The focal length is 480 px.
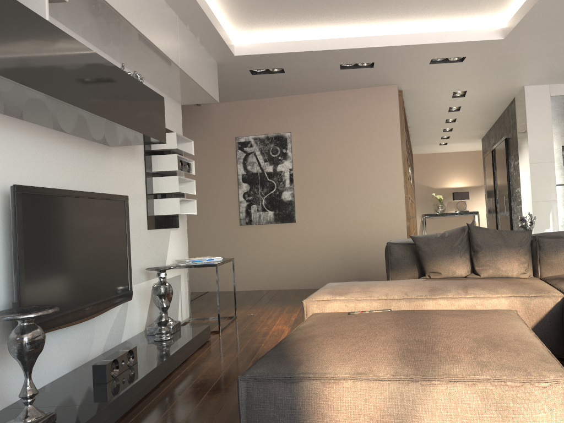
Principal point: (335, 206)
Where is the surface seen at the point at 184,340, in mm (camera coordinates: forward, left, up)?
(3286, 1022, -909)

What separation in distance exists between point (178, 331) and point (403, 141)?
381 centimetres

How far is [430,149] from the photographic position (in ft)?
40.4

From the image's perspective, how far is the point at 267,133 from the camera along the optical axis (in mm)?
6328

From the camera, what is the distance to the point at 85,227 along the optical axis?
2.69 m

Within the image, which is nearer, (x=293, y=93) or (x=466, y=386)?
(x=466, y=386)

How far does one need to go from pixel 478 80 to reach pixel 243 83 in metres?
2.88

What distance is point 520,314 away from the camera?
2.79 meters

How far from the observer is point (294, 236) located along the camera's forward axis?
6240mm

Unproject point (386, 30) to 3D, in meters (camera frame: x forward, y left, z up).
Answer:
(4.72, -0.51, 1.72)

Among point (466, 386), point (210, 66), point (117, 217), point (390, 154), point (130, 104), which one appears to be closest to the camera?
point (466, 386)

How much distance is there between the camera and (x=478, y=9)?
4.35 m

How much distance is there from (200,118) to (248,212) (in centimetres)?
144

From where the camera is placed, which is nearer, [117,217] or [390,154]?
[117,217]

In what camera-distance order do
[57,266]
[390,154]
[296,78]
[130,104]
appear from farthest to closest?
1. [390,154]
2. [296,78]
3. [130,104]
4. [57,266]

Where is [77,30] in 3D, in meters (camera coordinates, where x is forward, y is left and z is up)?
(2.91, 1.55, 1.06)

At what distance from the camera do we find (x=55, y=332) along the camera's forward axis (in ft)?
8.50

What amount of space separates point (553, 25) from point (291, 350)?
3935 mm

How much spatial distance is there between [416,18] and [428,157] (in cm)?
881

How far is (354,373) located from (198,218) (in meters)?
5.32

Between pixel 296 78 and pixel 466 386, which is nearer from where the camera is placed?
pixel 466 386

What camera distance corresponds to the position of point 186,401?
244 centimetres

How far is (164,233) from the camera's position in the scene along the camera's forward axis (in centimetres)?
422
